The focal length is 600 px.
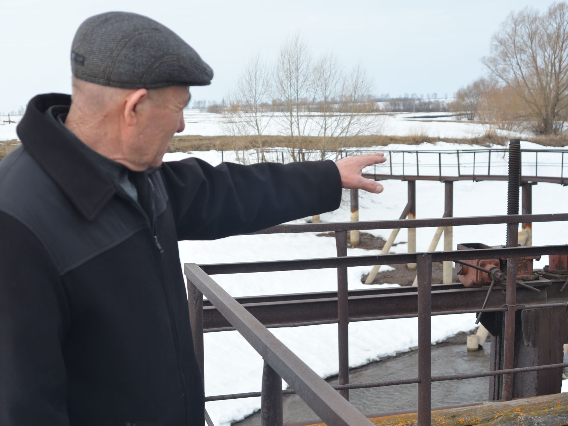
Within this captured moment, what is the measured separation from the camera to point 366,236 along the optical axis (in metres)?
19.3

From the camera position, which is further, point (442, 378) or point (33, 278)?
point (442, 378)

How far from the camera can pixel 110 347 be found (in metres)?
1.09

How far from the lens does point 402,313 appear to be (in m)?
3.79

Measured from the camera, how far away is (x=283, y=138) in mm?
22007

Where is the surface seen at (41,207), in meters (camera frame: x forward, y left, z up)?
(1.00, 0.41, 0.01)

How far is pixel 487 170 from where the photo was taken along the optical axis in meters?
24.7

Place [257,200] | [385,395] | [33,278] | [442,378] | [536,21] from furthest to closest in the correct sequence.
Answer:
[536,21] > [385,395] > [442,378] > [257,200] > [33,278]

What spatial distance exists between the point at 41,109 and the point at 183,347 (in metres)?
0.56

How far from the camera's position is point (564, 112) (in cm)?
3304

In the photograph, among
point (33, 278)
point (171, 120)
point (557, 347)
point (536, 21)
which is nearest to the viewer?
point (33, 278)

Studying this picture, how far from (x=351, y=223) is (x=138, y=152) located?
2127mm

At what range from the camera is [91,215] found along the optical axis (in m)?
1.05

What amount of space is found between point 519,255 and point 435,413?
103 centimetres

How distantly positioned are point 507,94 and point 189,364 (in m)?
35.3

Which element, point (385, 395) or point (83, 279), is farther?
point (385, 395)

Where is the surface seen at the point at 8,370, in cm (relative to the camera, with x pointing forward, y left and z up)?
(94, 44, -25)

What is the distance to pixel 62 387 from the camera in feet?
3.35

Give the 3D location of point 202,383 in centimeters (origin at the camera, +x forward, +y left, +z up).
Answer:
(139, 19, -40)

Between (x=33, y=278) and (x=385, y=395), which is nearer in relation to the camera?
(x=33, y=278)

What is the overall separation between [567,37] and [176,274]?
3581 cm

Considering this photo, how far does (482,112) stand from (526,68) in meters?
3.48

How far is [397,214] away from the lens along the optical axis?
21.1 m
